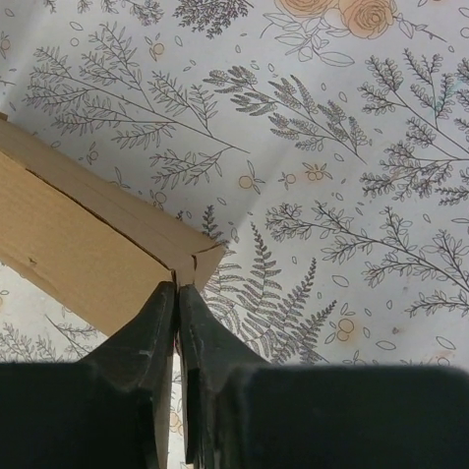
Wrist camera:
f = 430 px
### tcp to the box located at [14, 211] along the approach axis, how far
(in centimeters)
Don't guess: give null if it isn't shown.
5.6 centimetres.

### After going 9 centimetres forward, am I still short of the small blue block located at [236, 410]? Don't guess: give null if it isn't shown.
null

